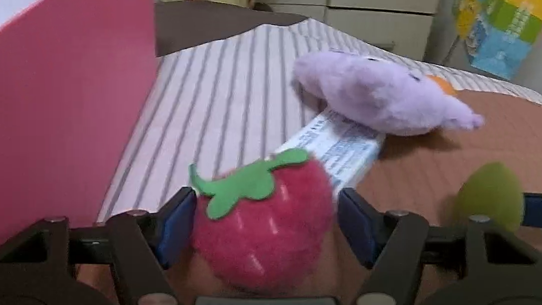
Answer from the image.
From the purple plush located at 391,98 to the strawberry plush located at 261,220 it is 9.6 centimeters.
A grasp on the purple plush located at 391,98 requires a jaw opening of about 3.8 centimeters.
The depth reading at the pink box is 9.8 centimeters.
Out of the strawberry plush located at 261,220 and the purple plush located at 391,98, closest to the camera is the strawberry plush.
